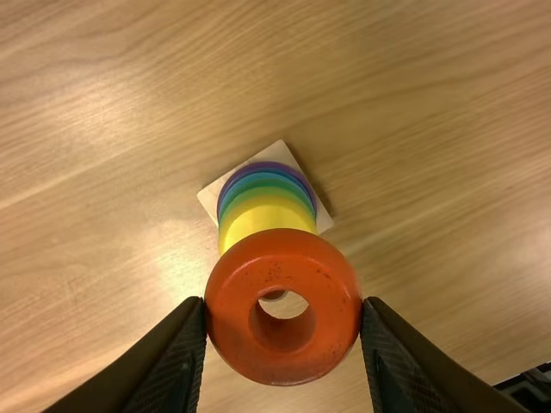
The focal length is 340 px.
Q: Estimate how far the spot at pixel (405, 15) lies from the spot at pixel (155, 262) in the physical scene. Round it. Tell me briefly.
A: That's roughly 12 in.
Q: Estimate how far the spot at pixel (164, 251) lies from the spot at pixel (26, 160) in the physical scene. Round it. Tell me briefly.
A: That's roughly 5 in.
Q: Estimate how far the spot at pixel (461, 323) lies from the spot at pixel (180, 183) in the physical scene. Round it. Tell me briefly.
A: That's roughly 12 in.
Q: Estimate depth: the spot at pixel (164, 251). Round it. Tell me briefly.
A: It's 12 in away.
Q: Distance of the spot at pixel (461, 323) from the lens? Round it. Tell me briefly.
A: 13 in from the camera.
